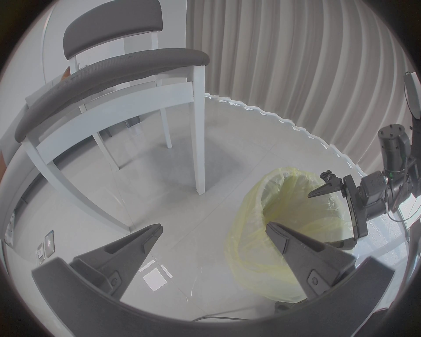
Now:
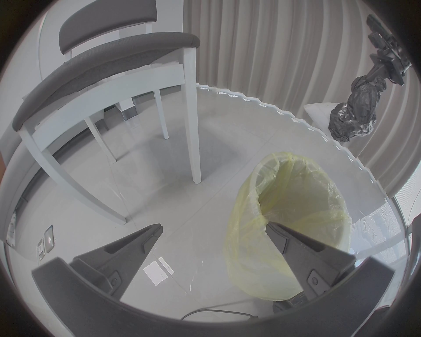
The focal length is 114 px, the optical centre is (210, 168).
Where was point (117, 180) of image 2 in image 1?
[120, 188]
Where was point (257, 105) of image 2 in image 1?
[258, 114]
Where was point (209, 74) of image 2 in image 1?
[211, 82]
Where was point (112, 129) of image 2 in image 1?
[115, 136]
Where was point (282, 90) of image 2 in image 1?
[282, 100]
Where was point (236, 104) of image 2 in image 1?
[238, 113]
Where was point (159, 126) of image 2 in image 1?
[162, 135]
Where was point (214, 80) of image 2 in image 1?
[215, 88]
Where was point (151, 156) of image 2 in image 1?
[154, 165]
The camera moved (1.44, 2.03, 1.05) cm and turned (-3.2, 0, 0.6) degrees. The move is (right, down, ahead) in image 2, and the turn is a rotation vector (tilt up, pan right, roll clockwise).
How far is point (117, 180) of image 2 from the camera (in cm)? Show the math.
In image 1: (120, 188)
Lens distortion: too large to triangulate
Depth ≈ 46.9 cm
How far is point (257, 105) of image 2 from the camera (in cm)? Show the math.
In image 1: (258, 114)
Lens distortion: too large to triangulate
Depth ≈ 112.5 cm
